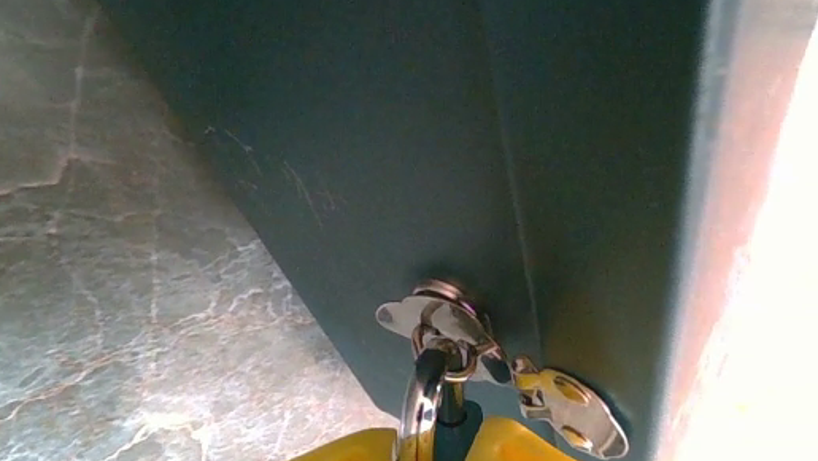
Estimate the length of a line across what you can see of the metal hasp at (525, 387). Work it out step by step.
Actual size ≈ 3.8 cm
Endpoints: (406, 298), (620, 457)
Size in the image = √((620 - 406)² + (457 - 298)²) = 267 px
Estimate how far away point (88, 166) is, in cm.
9.4
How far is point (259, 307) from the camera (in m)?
0.14
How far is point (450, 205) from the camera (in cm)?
6.5
